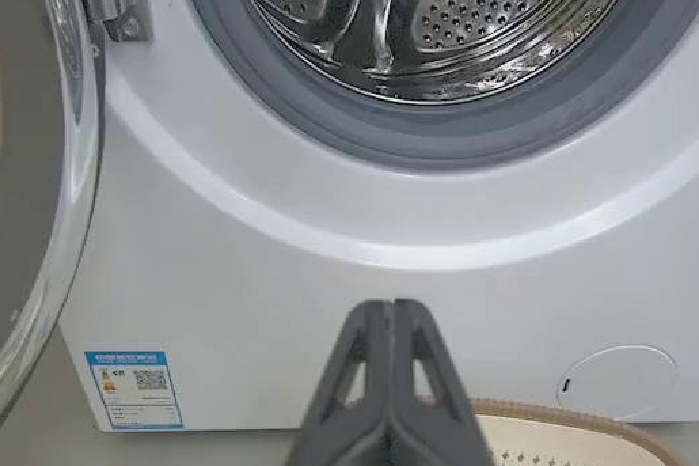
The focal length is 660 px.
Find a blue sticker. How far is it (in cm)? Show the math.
Pixel: (129, 374)
Opposite edges: (96, 392), (173, 390)
Span in pixels = √((173 - 96)² + (392 - 390)²) = 77 px
Real span ≈ 7.1 cm
Distance = focal length × real span / span in pixels = 660 × 7.1 / 77 = 60.9 cm
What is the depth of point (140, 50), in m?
0.43
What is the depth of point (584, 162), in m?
0.50
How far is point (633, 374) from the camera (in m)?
0.63
